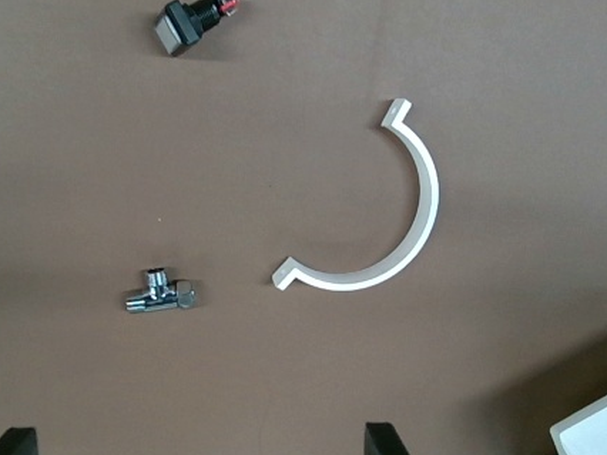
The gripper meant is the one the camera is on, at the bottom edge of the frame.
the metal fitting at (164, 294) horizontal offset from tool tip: 6 cm left
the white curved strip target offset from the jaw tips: 15 cm right, 1 cm up and 33 cm forward
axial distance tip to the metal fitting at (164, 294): 31 cm
